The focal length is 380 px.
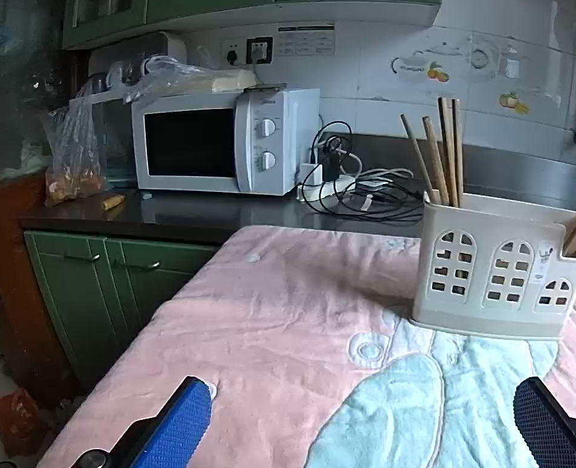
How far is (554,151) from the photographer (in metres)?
0.935

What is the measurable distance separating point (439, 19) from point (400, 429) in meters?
1.082

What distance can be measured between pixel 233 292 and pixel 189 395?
37.8 centimetres

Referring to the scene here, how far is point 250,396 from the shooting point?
1.018ft

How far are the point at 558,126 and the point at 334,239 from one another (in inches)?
33.99

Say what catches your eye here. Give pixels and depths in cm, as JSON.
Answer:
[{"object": "white microwave", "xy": [219, 142], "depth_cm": 86.4}, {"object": "cream utensil holder", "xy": [500, 276], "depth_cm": 34.0}, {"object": "pink towel", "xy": [250, 368], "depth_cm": 34.4}]

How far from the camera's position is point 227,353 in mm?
365

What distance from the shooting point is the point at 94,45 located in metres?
1.006

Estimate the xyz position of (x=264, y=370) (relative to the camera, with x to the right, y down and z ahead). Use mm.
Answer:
(-25, 128, 340)

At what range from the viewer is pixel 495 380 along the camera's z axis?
0.300m

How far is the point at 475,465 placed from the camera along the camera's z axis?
0.220 meters

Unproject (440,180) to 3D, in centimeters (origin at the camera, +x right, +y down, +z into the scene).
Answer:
(14.5, -5.5, 33.9)

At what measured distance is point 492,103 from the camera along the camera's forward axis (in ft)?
3.136

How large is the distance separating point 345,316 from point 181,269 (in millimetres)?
486

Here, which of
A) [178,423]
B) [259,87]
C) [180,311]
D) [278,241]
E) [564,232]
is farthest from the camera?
[259,87]

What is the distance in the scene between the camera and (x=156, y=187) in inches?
38.19

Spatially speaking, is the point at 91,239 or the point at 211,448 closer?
the point at 211,448

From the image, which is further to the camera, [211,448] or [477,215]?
[477,215]
